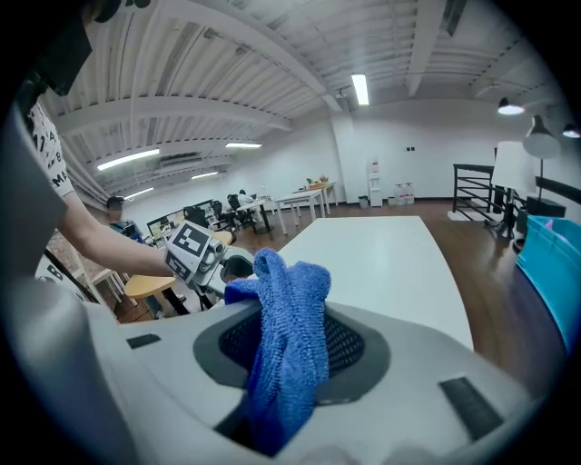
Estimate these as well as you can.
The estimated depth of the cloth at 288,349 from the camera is 0.07 m.
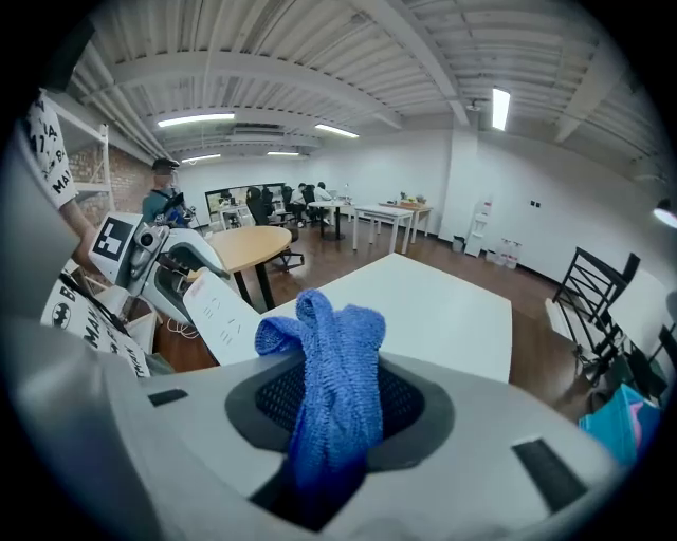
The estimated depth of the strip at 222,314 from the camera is 0.13 m.
